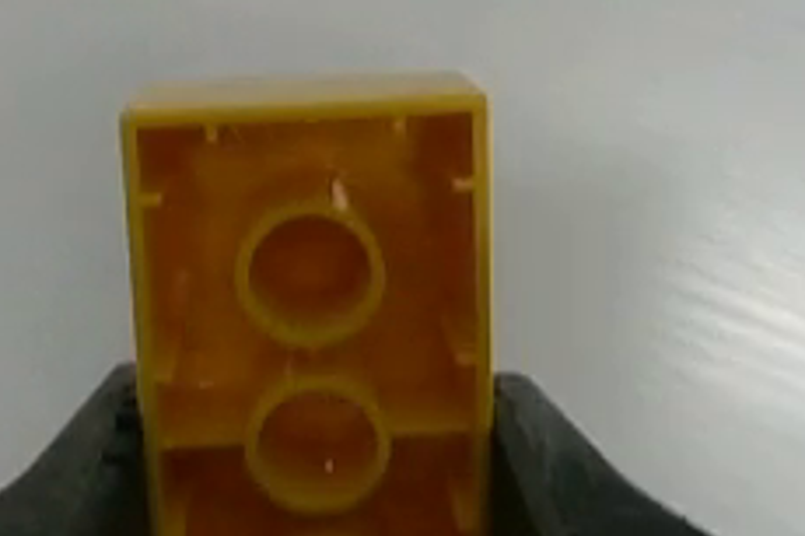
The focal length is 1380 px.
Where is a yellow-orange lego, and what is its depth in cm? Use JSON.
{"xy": [306, 211], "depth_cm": 12.5}
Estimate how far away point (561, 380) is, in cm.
29.8
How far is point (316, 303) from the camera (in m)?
0.129
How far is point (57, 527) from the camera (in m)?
0.099
